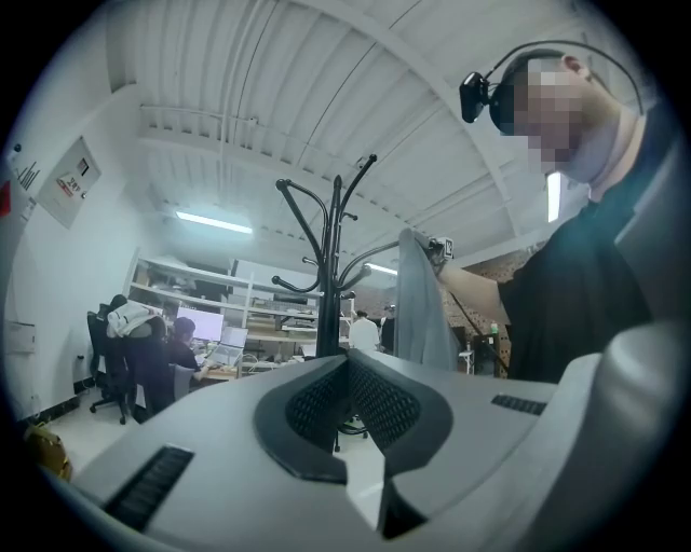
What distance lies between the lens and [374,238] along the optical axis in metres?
3.047

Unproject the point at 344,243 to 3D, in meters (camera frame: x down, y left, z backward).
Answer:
(-0.604, 0.051, -3.240)

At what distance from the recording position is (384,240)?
122.47 inches

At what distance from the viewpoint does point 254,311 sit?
2198 mm

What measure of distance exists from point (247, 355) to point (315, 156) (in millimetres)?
2790

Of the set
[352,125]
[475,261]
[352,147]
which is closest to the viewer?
[352,125]

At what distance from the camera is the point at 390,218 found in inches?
92.77

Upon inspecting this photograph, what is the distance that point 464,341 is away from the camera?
2603 mm

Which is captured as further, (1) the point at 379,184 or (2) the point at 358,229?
(2) the point at 358,229

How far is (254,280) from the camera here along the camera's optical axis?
234.6 cm

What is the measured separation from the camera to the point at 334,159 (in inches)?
59.55

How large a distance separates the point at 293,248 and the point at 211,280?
161.2 centimetres

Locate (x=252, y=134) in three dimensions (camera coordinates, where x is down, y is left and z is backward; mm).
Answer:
(-1356, 929, -1154)

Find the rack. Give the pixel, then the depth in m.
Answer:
[333,266], 0.374 m

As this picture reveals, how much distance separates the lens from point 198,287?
3050 millimetres

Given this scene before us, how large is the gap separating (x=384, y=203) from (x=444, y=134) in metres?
1.149

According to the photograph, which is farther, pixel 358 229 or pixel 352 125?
pixel 358 229

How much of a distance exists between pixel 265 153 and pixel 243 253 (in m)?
2.086
